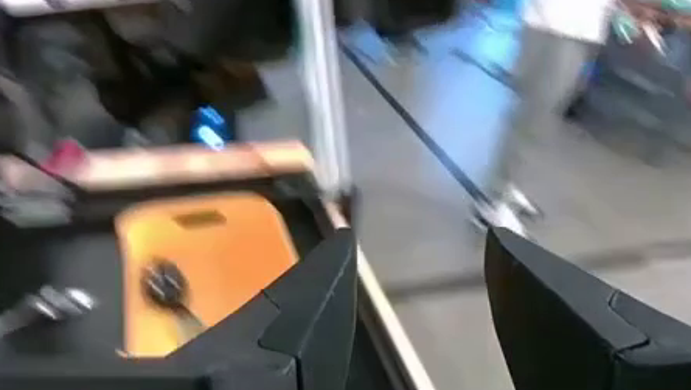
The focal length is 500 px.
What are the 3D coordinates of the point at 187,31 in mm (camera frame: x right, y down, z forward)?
(-54, -56, 175)

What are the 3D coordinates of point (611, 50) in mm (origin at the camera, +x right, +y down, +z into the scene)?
(1692, -919, 3032)

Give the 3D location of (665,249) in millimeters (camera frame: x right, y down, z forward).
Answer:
(1395, 238, 2099)

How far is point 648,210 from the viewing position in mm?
2371

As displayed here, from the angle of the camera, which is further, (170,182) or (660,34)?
(660,34)

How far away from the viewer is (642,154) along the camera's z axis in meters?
2.910

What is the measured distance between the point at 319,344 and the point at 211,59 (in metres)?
0.137

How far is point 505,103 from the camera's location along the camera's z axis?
3.519m

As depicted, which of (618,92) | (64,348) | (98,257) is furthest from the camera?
(618,92)

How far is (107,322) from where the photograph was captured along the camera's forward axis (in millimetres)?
495

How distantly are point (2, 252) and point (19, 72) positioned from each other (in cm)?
46.9

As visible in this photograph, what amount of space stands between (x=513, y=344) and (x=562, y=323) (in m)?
0.021

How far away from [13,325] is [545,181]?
8.185 feet

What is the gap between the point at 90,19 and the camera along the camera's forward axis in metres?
0.184

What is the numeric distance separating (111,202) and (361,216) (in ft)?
5.181

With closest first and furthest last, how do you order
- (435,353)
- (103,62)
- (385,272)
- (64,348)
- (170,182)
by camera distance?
(103,62), (64,348), (170,182), (435,353), (385,272)

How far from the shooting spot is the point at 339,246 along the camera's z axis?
95mm

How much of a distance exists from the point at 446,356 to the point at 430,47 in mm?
3606

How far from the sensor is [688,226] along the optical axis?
2.267 meters

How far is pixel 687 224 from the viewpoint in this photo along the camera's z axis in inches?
89.73

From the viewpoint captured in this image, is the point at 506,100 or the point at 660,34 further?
the point at 506,100

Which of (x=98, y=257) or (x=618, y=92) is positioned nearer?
(x=98, y=257)

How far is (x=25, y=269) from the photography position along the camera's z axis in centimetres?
54.9
